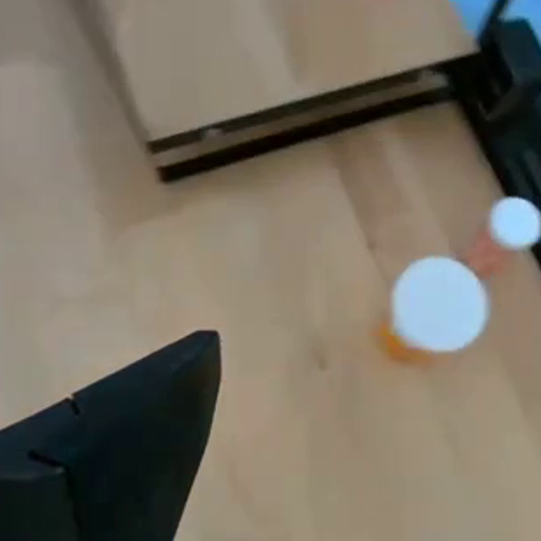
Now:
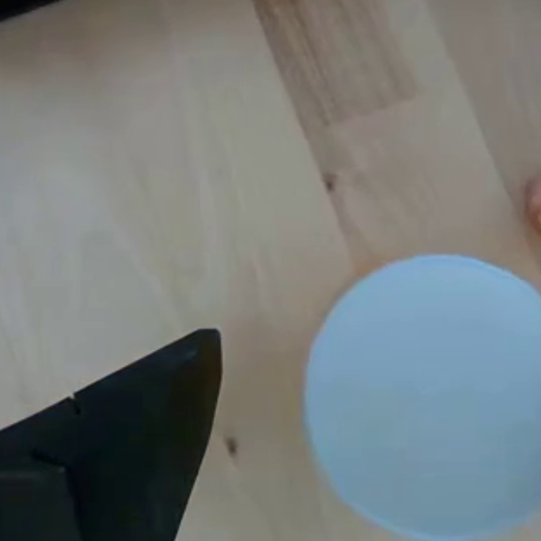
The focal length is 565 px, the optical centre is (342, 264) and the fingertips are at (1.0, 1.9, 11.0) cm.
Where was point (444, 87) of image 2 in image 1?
[424, 208]
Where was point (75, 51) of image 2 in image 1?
[253, 183]
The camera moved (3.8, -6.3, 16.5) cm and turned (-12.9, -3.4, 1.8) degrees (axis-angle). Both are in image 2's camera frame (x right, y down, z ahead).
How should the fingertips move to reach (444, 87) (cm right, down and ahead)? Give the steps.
Same point in image 1: (424, 208)
Lens distortion: small, but there's too little parallax to triangulate reliably
Estimated depth ≈ 16.1 cm
Right of the camera = (x − centre x) × depth / focal length = (444 − 342) × 16.1 / 565 = 2.9 cm
Down from the camera = (y − centre y) × depth / focal length = (87 − 264) × 16.1 / 565 = -5.0 cm
Offset = (right, down, depth) − fingertips = (2.9, -5.0, 16.1) − (1.0, 1.9, 11.0) = (1.9, -6.9, 5.1) cm
Would closing now pinch that exact spot? no
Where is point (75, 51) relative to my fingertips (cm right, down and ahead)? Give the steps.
Same point in image 1: (253, 183)
Lens distortion: small
Without the rotation = (253, 183) rotated by (12.9, 3.4, -1.8) degrees = (278, 50)
Parallax in x = 278 − 75 = 203 px
Pixels from centre = 278 − 342 = -64 px
Depth = (focal length × move right − pixels from centre × move ahead) / parallax = (565 × 3.8 − (-64) × 16.5) / 203 = (2147 − (-1056)) / 203 = 3203 / 203 = 15.8 cm
Right of the camera = (x − centre x) × depth / focal length = (75 − 342) × 15.8 / 565 = -7.5 cm
Down from the camera = (y − centre y) × depth / focal length = (51 − 264) × 15.8 / 565 = -6.0 cm
Offset = (right, down, depth) − fingertips = (-7.5, -6.0, 15.8) − (1.0, 1.9, 11.0) = (-8.5, -7.9, 4.8) cm
Would closing now pinch that exact spot? no
